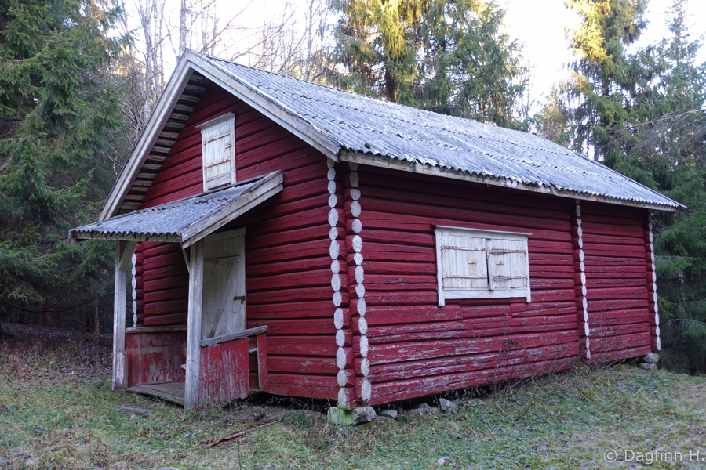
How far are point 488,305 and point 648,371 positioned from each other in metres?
4.88

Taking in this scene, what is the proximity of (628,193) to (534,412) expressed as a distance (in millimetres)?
6221

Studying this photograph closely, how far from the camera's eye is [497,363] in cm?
960

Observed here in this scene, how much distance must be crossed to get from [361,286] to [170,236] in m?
2.54

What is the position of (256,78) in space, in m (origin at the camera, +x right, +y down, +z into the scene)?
(-1.72, -2.77, 10.42)

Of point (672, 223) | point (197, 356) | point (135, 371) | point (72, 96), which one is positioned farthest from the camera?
point (672, 223)

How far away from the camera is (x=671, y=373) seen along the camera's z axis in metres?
12.4

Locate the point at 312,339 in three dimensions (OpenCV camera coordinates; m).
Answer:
(-0.56, 1.45, 8.16)

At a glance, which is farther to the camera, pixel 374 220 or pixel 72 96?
pixel 72 96

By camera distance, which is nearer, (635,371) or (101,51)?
(635,371)

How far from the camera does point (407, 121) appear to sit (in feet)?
37.3

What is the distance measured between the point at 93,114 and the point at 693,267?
18350 millimetres

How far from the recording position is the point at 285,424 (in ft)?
25.7

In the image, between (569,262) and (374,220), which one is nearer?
(374,220)

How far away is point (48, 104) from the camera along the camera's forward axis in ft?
44.2

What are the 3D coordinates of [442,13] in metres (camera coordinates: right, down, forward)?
(3.66, -9.04, 23.98)

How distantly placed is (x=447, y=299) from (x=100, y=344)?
10.9m

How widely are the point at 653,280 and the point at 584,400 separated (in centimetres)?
539

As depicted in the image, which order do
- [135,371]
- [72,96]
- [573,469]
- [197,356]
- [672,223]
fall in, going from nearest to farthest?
[573,469] → [197,356] → [135,371] → [72,96] → [672,223]

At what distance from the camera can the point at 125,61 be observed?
21984mm

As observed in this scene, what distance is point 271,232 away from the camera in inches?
353

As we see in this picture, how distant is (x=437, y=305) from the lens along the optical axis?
8844 millimetres

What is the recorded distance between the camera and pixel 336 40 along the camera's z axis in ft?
77.6
